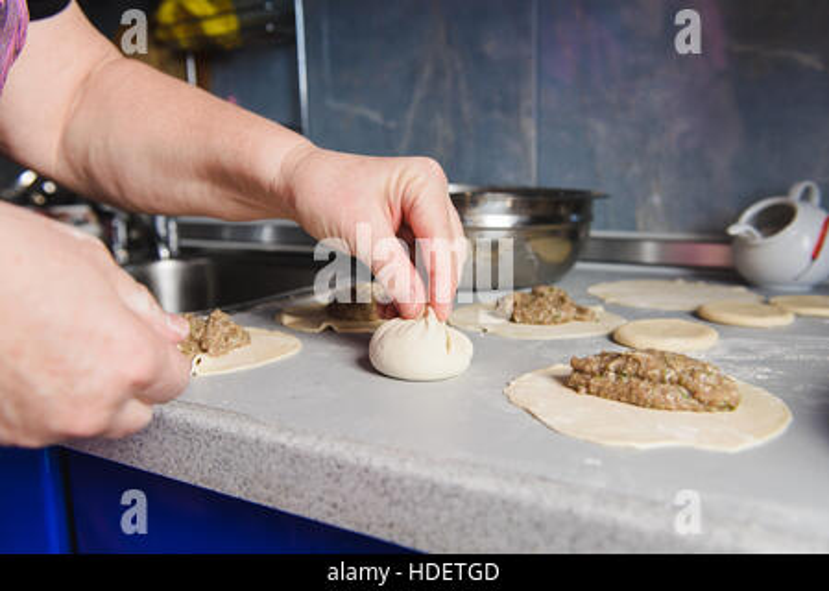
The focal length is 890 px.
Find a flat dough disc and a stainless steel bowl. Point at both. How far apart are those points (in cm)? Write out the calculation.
Flat dough disc: pixel (645, 422), depth ≈ 45.2 cm
Stainless steel bowl: pixel (525, 233), depth ≈ 71.2 cm
Gap across the image ≈ 11.7 cm
Depth gap = 71.2 − 45.2 = 26.0 cm
Total distance = √(gap across the image² + depth gap²) = √(11.7² + 26.0²) = 28.5 cm
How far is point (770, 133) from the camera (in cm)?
77.8
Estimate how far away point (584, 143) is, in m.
0.87
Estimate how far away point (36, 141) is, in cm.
58.8
